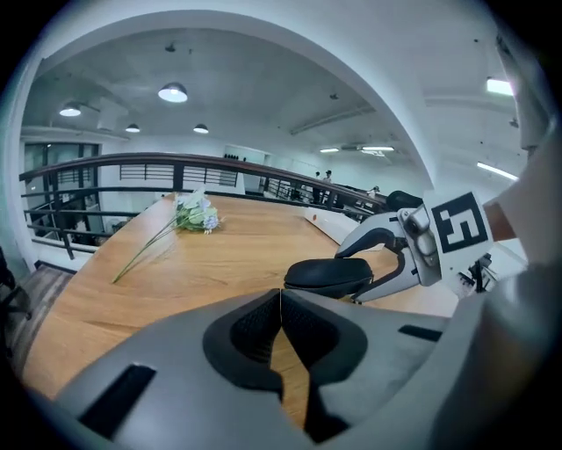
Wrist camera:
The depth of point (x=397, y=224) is 14.5 cm.
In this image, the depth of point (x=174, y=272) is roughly 17.7 cm.
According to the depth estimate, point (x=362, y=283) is 16.2 cm from the camera.
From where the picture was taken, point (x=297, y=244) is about 38.3 cm away.
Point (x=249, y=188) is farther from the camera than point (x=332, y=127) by 209.2 cm.
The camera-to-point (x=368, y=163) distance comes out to 424.0 cm.
